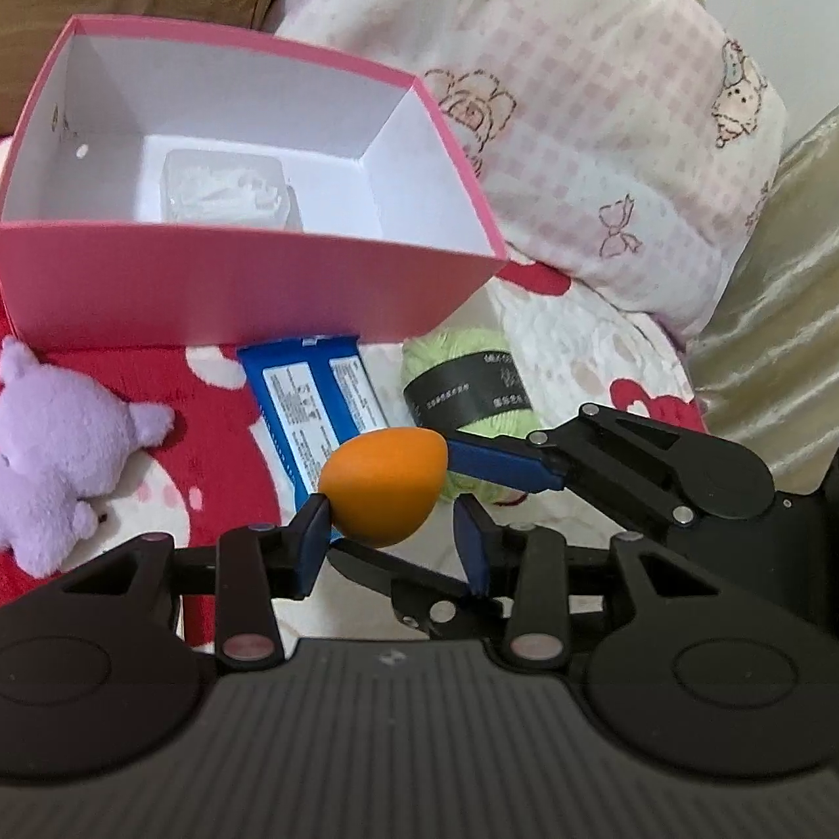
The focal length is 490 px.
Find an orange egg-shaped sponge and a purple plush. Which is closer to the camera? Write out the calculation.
Orange egg-shaped sponge: at (382, 481), depth ≈ 15.2 cm
Purple plush: at (64, 437), depth ≈ 18.2 cm
Depths: 15.2 < 18.2
Closer to the camera: orange egg-shaped sponge
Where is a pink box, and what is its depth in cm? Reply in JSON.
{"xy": [75, 232], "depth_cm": 15.5}
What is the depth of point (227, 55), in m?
0.276
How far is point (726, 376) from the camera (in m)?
0.802
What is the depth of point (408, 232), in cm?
37.2
